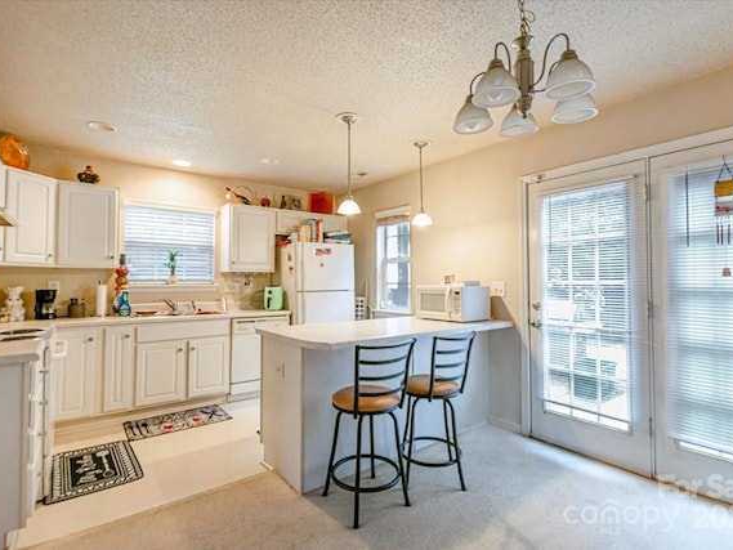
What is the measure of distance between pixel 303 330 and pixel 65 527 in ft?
5.37

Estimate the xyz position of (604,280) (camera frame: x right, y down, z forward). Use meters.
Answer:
(1.74, 0.04, 2.72)

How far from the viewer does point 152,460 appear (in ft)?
9.50

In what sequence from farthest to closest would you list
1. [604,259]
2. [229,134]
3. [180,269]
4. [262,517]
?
[180,269] → [229,134] → [604,259] → [262,517]

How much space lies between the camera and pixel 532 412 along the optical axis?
3157 mm

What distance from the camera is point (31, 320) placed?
11.8ft

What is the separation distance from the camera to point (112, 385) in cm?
356

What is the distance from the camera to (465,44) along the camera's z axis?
206 centimetres

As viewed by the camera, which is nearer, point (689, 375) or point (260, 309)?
point (689, 375)

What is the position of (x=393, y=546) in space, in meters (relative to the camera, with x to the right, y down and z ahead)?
(0.14, 1.34, 1.88)

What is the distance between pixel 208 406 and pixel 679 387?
13.5ft

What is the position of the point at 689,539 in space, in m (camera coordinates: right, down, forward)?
(1.64, 1.34, 1.88)

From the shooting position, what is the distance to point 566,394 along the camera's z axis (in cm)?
294

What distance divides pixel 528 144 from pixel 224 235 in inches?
136

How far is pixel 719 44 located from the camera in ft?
6.59

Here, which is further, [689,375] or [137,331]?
[137,331]

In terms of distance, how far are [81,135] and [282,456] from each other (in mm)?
3200

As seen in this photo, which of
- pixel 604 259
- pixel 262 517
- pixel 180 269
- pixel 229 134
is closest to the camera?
pixel 262 517

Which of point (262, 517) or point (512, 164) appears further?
point (512, 164)

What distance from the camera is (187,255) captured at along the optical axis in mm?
4545

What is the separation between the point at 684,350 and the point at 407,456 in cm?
189

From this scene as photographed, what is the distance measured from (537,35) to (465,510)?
2.63 meters

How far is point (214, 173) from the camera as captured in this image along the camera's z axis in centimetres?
453
